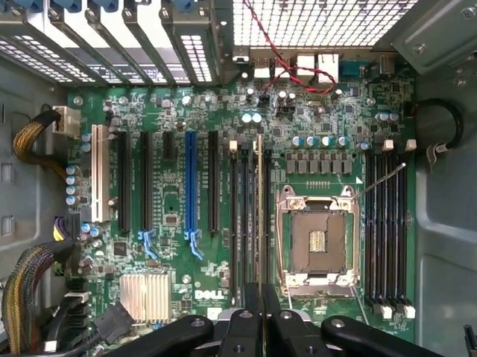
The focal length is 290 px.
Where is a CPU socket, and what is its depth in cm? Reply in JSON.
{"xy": [316, 242], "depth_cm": 27.2}
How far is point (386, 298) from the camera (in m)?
0.269
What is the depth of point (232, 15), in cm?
19.1
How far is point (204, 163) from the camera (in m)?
0.273
